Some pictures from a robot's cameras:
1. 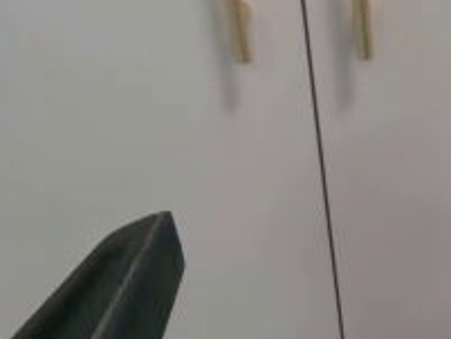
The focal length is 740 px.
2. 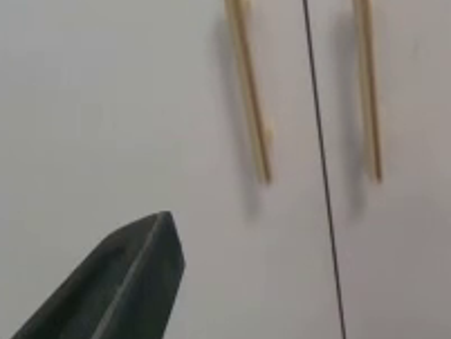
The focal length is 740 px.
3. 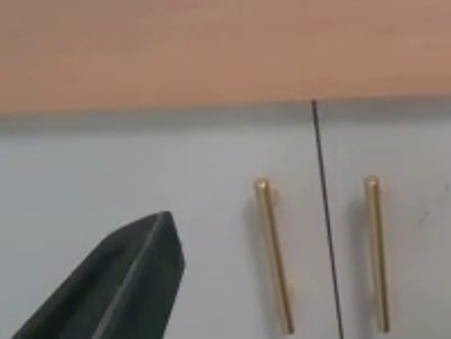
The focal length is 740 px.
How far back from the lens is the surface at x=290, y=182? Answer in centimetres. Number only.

55.3

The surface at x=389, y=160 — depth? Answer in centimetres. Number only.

52.7

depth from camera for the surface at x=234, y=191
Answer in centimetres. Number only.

56.6

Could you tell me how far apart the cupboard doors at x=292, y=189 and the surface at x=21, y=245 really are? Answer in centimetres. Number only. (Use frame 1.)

22.8

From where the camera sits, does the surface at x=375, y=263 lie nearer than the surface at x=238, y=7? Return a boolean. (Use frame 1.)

False

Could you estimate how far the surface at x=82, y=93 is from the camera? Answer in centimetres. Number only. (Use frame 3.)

54.0

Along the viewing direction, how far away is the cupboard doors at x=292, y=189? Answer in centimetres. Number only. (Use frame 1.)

56.7

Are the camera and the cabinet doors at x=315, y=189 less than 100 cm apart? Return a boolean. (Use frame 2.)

True

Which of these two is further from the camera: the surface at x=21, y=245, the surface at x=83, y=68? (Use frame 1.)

surface at x=21, y=245

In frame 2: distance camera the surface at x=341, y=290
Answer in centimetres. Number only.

60.5

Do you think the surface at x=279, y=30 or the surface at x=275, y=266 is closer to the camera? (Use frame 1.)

surface at x=279, y=30

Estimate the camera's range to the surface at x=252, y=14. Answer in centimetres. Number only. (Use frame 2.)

50.2

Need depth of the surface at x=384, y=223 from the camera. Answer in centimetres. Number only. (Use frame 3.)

55.8

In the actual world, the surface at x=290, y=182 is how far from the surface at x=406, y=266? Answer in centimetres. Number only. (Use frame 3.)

11.9

